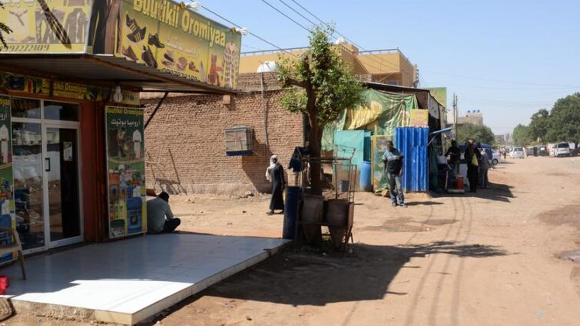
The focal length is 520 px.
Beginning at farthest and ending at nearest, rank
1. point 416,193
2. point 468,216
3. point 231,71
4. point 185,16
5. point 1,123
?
1. point 416,193
2. point 468,216
3. point 231,71
4. point 185,16
5. point 1,123

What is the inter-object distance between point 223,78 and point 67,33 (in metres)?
4.03

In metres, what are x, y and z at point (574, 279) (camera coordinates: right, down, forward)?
(4.01, 1.63, 7.56)

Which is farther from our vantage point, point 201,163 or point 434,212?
point 201,163

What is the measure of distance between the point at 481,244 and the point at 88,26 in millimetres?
8105

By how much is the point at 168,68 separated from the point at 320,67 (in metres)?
3.20

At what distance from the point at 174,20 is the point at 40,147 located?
2.94 metres

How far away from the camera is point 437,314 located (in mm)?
5835

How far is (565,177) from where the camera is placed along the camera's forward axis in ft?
94.3

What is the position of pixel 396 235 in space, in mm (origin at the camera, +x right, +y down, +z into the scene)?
(2326, 1578, 11577)

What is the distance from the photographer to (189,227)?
41.9 feet

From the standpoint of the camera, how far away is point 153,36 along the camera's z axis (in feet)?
25.1

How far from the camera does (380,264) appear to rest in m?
8.59

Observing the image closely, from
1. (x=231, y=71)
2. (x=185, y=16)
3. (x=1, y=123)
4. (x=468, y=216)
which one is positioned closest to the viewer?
(x=1, y=123)

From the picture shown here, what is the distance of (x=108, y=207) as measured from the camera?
930 centimetres

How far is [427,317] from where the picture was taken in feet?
18.8

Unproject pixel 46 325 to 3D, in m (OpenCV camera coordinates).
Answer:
(-2.53, 1.68, 5.42)

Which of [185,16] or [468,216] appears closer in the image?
[185,16]

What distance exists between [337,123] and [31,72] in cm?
1346

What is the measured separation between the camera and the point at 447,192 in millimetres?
19218

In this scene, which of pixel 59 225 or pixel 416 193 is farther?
pixel 416 193

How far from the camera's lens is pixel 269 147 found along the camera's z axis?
1951 cm

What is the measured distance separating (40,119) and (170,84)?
224cm
